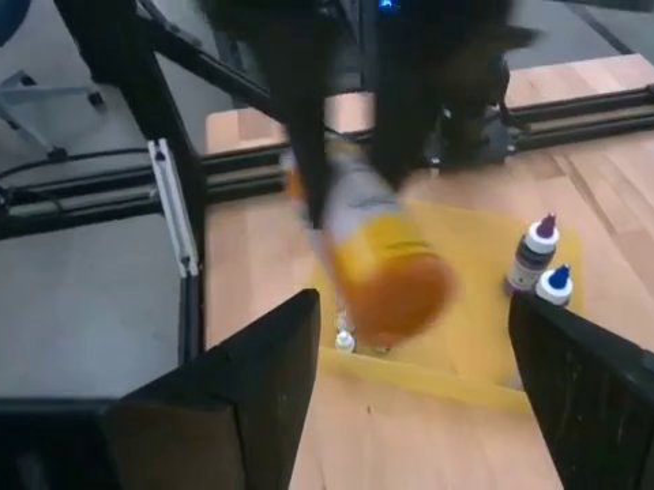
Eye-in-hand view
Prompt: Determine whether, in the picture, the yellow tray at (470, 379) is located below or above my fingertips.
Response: In the picture, the yellow tray at (470, 379) is below the fingertips.

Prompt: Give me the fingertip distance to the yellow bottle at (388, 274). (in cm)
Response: I estimate 1.9 cm.

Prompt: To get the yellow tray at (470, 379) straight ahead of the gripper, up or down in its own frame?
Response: The gripper should go down.

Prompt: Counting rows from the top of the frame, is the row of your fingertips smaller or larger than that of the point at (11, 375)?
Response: The row number is smaller for the fingertips.

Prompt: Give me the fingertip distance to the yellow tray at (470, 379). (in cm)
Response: I estimate 34.0 cm.

